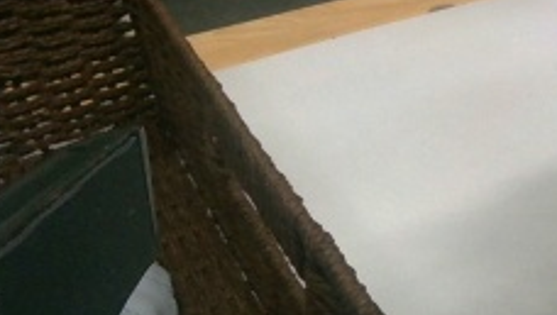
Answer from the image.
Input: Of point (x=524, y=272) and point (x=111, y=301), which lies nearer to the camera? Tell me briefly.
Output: Point (x=111, y=301), it seems.
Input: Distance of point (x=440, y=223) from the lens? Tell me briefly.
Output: Around 31.7 cm.
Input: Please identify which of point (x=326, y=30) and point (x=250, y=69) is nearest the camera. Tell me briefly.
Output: Closer: point (x=250, y=69)
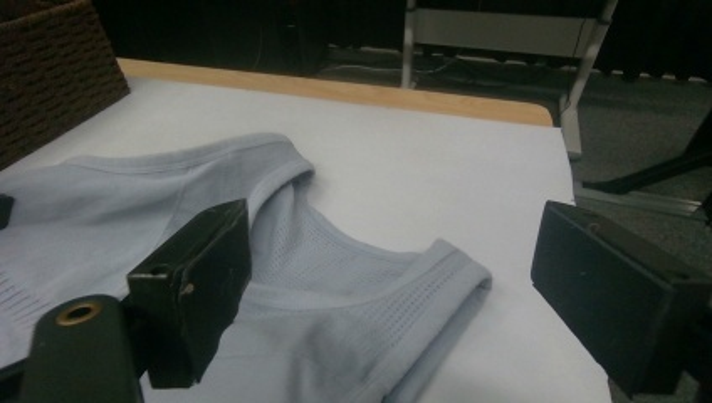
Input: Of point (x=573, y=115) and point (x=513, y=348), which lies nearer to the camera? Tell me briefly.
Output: Point (x=513, y=348), it seems.
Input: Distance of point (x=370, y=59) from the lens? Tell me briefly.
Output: Around 216.1 cm.
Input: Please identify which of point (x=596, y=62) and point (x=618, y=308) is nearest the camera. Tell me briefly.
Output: Closer: point (x=618, y=308)
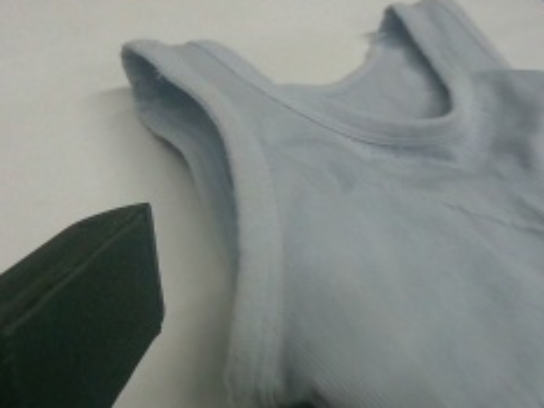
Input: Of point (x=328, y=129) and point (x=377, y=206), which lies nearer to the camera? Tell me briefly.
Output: Point (x=377, y=206), it seems.
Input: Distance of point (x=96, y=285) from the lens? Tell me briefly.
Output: Around 7.5 cm.
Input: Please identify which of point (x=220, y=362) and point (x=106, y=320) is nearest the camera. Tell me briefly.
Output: Closer: point (x=106, y=320)
